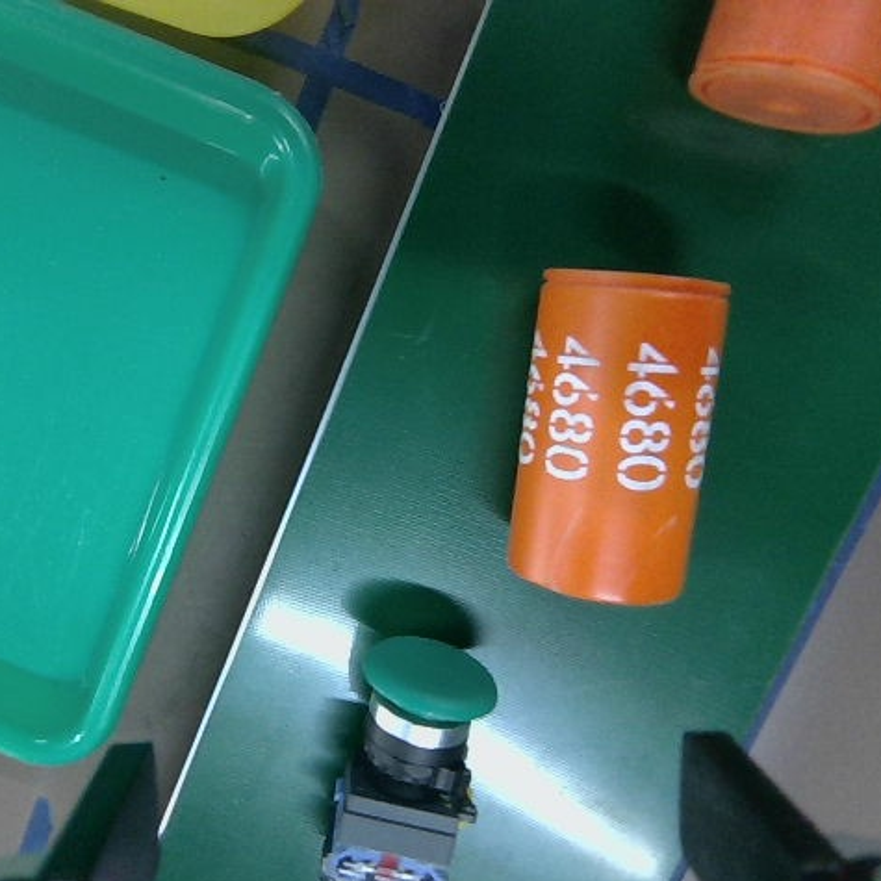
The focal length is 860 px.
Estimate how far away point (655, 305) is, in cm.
19.8
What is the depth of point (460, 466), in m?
0.246
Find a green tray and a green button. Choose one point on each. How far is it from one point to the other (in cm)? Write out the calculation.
Green tray: at (30, 217), depth ≈ 30.8 cm
Green button: at (433, 681), depth ≈ 23.7 cm
Offset in the image plane ≈ 20.0 cm
Depth offset = 30.8 − 23.7 = 7.1 cm
Distance = √(offset in the image plane² + depth offset²) = √(20.0² + 7.1²) = 21.2 cm
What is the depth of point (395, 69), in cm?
29.7
